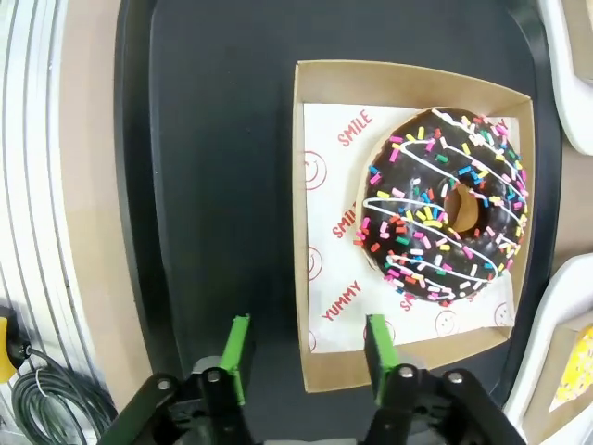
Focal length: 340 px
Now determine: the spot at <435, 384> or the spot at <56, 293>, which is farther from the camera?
The spot at <56, 293>.
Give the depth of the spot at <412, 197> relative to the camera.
4.9 inches.
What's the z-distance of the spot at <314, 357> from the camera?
6.6 inches.
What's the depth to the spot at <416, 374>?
3.7 inches.
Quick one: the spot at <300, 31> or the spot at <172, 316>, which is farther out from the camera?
The spot at <172, 316>.
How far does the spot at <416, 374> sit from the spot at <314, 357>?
3.2 inches.
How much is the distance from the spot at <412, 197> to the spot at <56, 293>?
10.3 inches.
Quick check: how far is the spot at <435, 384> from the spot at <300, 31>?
5.9 inches.
